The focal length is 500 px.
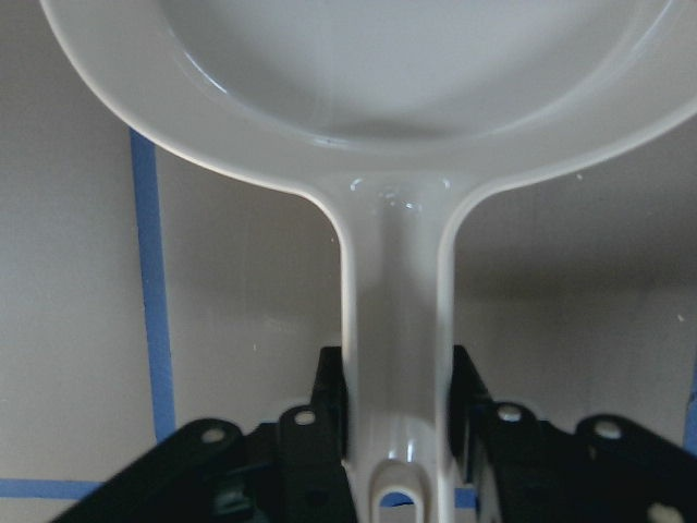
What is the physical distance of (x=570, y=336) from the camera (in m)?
0.209

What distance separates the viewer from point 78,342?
213mm

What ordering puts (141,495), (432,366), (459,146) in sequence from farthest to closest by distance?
(459,146) → (432,366) → (141,495)

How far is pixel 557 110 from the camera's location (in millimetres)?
162

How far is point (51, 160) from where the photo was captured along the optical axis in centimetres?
20.6

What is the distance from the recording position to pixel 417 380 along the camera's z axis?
14.1 centimetres

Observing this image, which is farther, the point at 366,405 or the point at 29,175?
the point at 29,175

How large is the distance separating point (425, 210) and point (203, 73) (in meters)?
0.090

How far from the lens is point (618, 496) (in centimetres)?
9.7

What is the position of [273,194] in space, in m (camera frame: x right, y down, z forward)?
(-0.032, -0.027, 0.205)

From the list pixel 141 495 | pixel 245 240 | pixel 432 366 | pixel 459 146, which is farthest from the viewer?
pixel 245 240

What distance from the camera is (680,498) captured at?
0.088 m

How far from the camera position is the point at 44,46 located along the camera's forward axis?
20.1cm

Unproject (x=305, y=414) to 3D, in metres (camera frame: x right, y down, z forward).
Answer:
(-0.010, 0.034, 0.110)

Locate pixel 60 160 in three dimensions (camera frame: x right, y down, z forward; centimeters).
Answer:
(-12.0, -4.1, 20.6)

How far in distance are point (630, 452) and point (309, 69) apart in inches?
5.60

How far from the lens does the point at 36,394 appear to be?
8.49 inches

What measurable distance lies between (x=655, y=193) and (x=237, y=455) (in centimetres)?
18.9

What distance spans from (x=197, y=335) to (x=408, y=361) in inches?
4.21

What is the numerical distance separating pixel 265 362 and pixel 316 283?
4.0 centimetres

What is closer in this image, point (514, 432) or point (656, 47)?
point (514, 432)

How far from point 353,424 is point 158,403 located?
11.2cm

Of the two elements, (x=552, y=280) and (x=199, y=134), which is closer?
(x=199, y=134)
